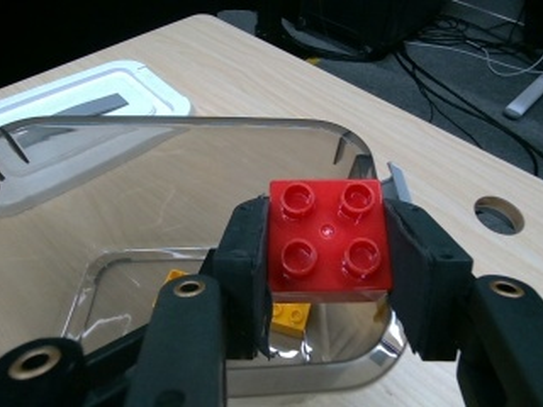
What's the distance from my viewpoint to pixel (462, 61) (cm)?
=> 176.1 cm.
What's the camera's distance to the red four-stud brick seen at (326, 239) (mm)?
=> 98 mm.
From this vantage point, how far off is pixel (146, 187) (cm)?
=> 28.3 cm.
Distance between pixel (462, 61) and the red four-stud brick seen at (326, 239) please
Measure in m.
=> 2.036 m.
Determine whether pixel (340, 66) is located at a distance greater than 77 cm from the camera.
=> Yep.
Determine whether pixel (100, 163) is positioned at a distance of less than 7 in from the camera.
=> Nope.
